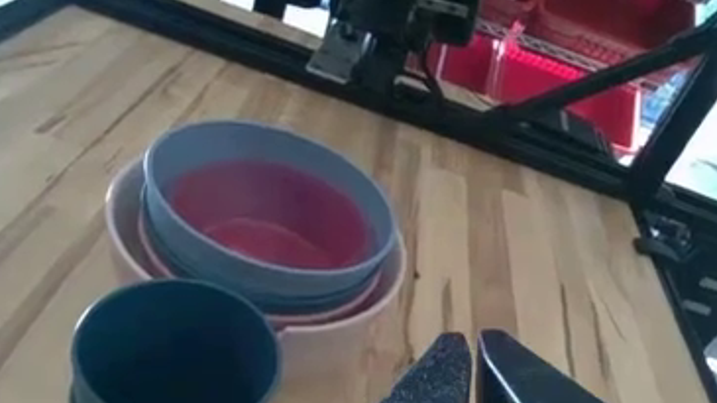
point (85, 394) vs the red bowl at (270, 217), which is further away
the red bowl at (270, 217)
How far away from the viewer does point (386, 333) sit? Use centimeters.
47.3 cm
Which is closest to the camera between point (124, 213) and point (329, 101)?
point (124, 213)
Which object, point (541, 242) or point (234, 278), has more distance to the camera?
point (541, 242)
